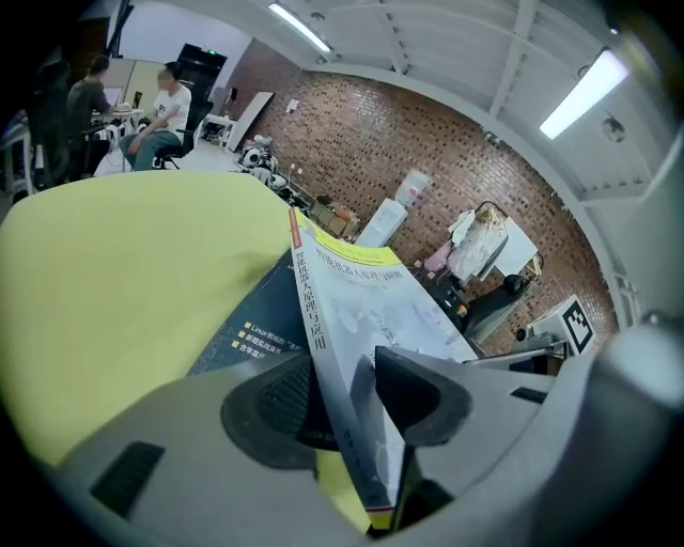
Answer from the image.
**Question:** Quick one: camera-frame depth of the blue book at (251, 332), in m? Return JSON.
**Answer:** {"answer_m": 0.10}

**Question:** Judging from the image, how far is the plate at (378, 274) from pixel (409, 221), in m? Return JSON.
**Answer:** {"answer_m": null}

